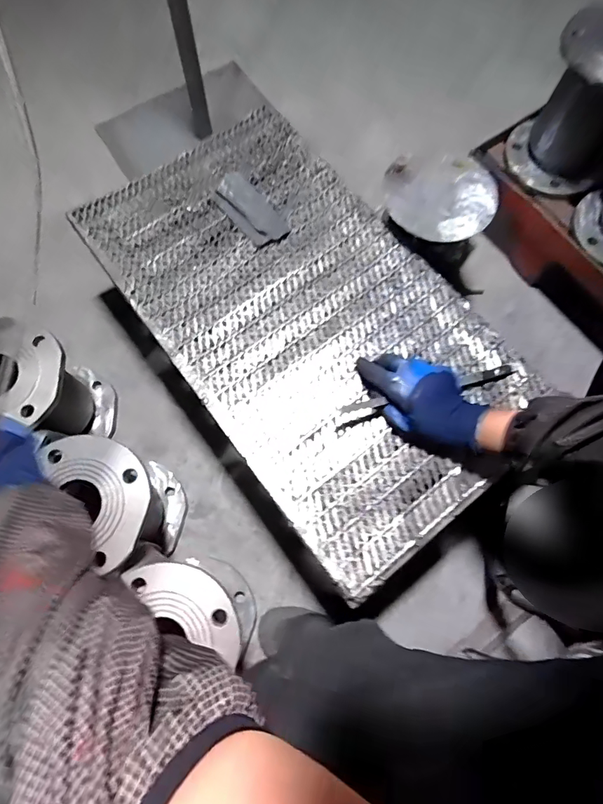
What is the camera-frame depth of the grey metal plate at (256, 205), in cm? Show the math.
Edges: (221, 178), (281, 240)
Real size parallel to the image plane ≈ 13.4 cm
Apparent size = √((281 − 221)² + (240 − 178)²) = 86 px
Focal length ≈ 420 px
Depth = focal length × real size ÷ apparent size = 420 × 13.4 ÷ 86 = 65.4 cm
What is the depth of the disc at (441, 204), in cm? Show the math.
Edges: (383, 199), (499, 199)
Real size parallel to the image plane ≈ 17.3 cm
Apparent size = 499 − 383 = 116 px
Depth = focal length × real size ÷ apparent size = 420 × 17.3 ÷ 116 = 62.6 cm
